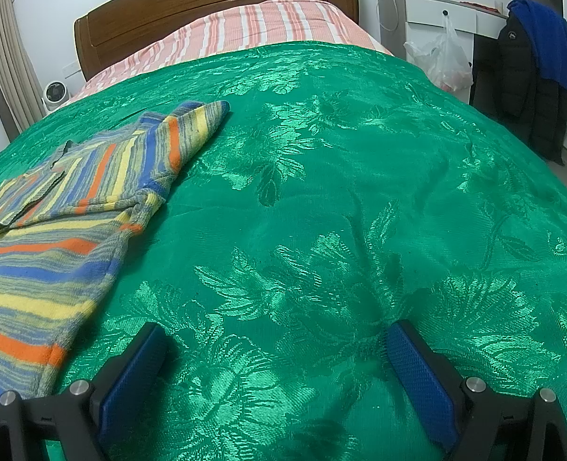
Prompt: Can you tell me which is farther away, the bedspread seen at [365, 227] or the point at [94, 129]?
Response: Farther: the point at [94, 129]

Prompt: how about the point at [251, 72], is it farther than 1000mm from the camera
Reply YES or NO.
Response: NO.

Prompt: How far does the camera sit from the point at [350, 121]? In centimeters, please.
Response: Estimated at 22.7cm.

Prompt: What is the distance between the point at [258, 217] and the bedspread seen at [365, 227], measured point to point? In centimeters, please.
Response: Best guess: 5.5cm.

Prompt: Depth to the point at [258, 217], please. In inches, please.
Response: The camera is 6.0in from the point at [258, 217].

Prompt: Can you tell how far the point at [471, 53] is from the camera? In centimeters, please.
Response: That's 111.7cm.

